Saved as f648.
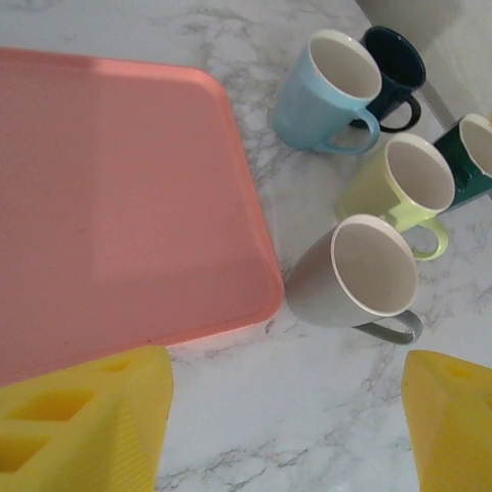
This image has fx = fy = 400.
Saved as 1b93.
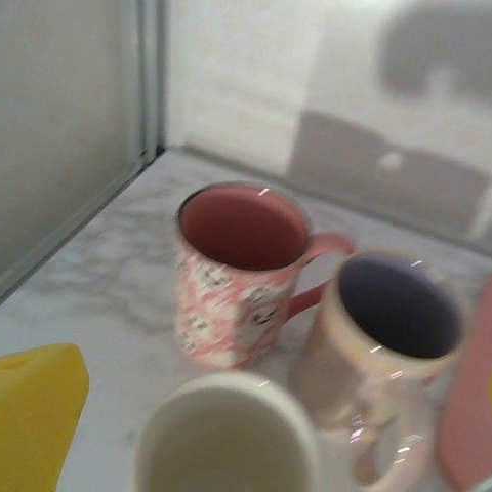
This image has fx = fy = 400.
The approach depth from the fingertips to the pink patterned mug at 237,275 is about 125 mm.
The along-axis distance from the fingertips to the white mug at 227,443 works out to 51 mm.
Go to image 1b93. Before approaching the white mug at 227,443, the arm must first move 30 mm left and 105 mm down.
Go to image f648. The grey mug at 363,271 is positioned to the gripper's right.
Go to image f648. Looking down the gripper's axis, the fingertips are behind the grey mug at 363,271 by 220 mm.
